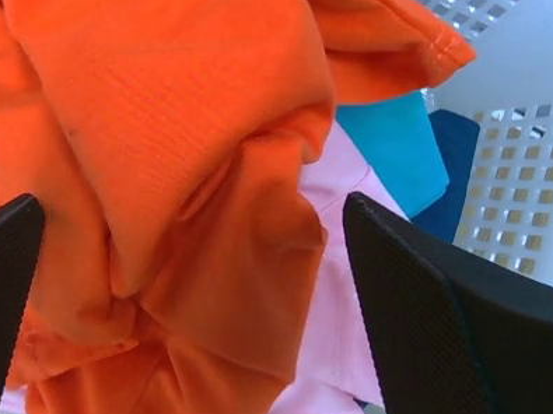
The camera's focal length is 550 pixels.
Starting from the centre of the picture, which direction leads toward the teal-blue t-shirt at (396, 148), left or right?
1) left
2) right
2
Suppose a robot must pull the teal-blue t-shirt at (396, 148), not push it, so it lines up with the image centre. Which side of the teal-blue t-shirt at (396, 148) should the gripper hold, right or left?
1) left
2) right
1
